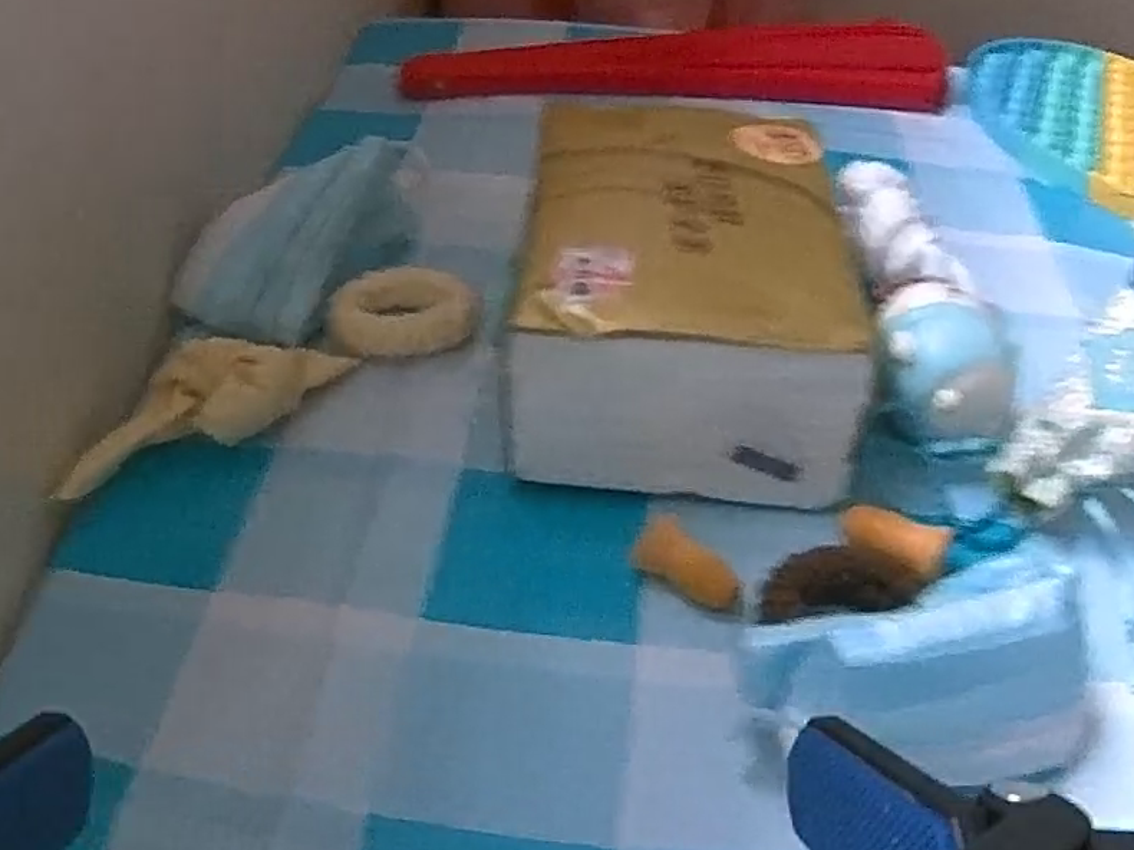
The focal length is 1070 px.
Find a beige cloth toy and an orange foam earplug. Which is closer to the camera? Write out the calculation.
Beige cloth toy: at (226, 392), depth ≈ 31.0 cm
Orange foam earplug: at (665, 547), depth ≈ 27.4 cm
Depths: 27.4 < 31.0
Closer to the camera: orange foam earplug
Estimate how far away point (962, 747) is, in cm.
21.5
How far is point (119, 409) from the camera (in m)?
0.34
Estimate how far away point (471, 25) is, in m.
0.56
